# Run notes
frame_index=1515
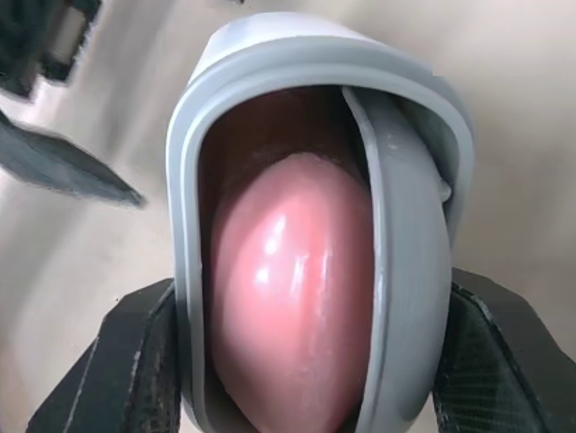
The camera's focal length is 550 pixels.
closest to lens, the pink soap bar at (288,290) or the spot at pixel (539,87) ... the pink soap bar at (288,290)
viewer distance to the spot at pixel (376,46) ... 6.9 cm
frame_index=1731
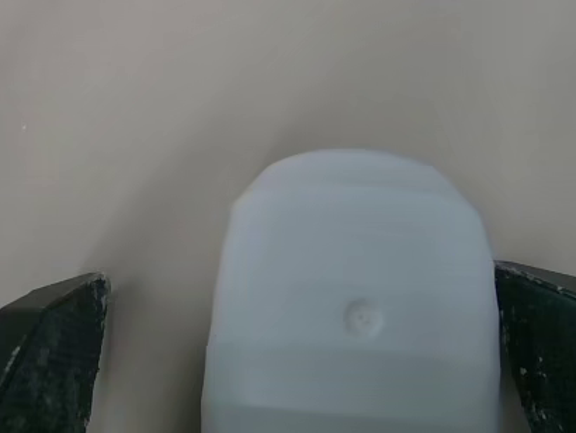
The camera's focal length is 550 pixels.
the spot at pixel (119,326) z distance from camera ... 9.7 cm
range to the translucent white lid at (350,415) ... 7.2 cm
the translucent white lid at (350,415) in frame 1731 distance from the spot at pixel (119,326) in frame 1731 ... 4.6 cm
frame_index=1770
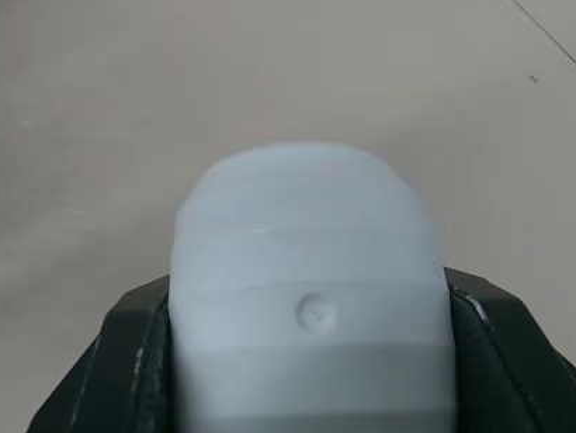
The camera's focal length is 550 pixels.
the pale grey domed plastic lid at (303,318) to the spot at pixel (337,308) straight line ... 0.5 cm
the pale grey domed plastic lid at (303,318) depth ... 7.0 cm
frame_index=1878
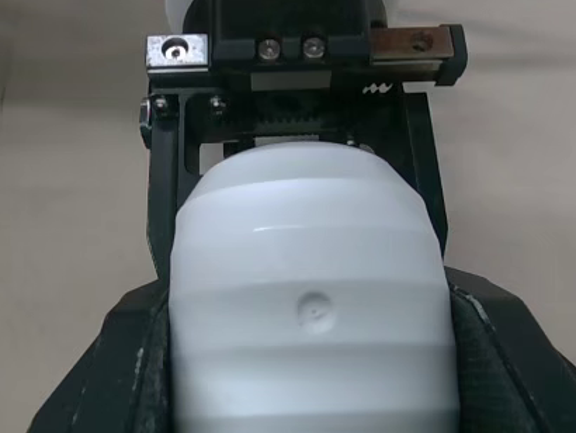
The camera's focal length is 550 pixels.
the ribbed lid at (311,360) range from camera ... 7.0 cm
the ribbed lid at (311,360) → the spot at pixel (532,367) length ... 2.7 cm
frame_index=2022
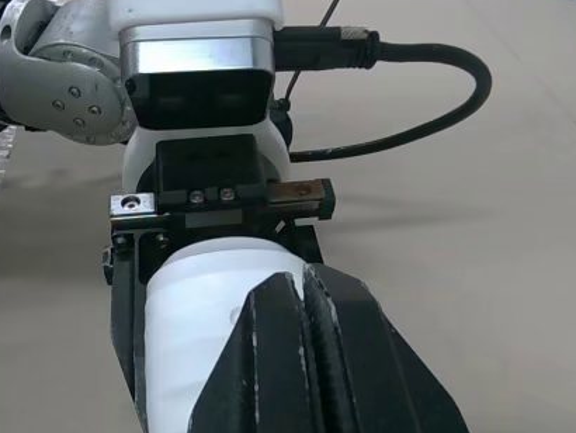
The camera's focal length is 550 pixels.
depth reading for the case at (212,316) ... 12.4 cm
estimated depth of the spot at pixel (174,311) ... 12.8 cm
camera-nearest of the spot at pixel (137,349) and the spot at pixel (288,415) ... the spot at pixel (288,415)
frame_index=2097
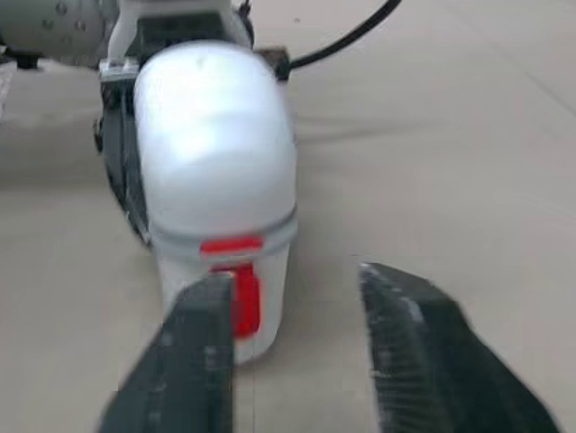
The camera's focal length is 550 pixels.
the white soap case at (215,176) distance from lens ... 14.3 cm
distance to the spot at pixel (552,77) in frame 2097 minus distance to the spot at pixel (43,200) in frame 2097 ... 12.1 cm
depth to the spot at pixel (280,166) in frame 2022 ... 21.4 cm
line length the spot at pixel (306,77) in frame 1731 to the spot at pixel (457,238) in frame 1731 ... 5.0 cm
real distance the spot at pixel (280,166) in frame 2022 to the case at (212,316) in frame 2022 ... 10.0 cm
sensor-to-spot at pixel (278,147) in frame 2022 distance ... 21.1 cm
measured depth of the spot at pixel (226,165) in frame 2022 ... 18.9 cm
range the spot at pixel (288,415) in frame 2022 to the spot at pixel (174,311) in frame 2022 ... 7.3 cm
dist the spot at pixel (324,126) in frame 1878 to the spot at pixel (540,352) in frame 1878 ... 9.3 cm
